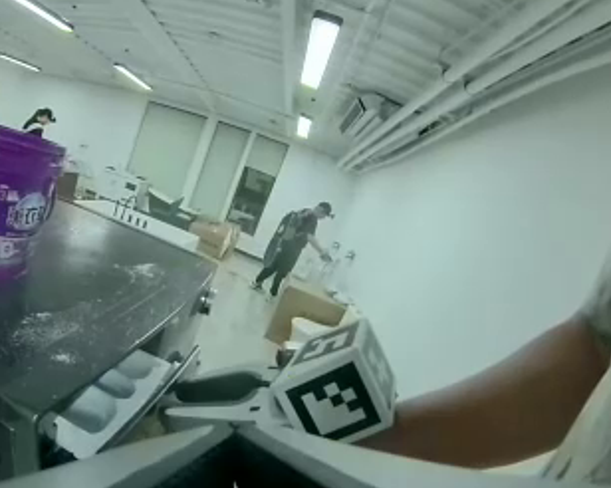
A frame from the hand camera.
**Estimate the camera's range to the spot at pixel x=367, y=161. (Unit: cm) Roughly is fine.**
521 centimeters

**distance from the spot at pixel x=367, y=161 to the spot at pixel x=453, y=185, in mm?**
2721 millimeters

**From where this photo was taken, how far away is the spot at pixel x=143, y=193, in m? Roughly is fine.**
5.06 meters

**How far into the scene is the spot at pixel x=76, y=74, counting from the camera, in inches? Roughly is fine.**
176 inches

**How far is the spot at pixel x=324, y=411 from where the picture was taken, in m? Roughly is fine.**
0.19 meters

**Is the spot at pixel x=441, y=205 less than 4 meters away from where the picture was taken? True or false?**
True

